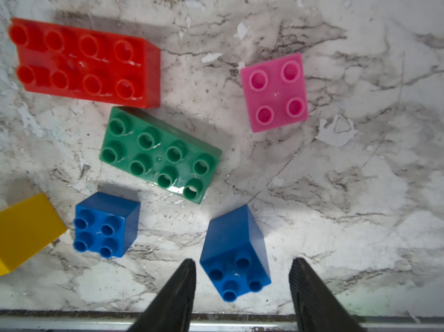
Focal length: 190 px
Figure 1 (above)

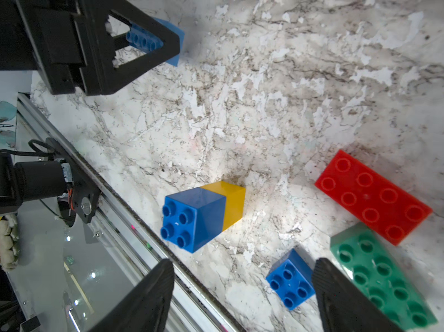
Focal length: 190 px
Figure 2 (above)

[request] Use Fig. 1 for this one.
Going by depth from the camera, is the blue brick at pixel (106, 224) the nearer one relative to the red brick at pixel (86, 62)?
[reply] Nope.
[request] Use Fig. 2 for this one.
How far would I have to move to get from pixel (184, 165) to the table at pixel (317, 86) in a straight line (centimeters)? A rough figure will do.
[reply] roughly 16 cm
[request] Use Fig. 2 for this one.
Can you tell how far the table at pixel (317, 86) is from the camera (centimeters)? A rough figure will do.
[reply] It's roughly 15 cm from the lens.
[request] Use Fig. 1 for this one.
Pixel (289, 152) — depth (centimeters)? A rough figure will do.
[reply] About 12 cm from the camera.
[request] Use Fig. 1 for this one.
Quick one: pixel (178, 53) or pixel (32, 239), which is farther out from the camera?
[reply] The more distant is pixel (32, 239).
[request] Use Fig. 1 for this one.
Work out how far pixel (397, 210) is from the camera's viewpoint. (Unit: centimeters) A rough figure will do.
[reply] Around 13 cm.
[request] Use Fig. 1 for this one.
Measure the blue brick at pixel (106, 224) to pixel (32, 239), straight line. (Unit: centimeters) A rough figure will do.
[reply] The distance is about 5 cm.
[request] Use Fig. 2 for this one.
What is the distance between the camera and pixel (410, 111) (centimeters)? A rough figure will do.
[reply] Depth: 12 cm.
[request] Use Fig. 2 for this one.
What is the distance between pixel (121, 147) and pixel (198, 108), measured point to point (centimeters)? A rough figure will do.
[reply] approx 16 cm
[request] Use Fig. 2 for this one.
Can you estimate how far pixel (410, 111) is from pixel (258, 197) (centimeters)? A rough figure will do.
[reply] Roughly 13 cm.
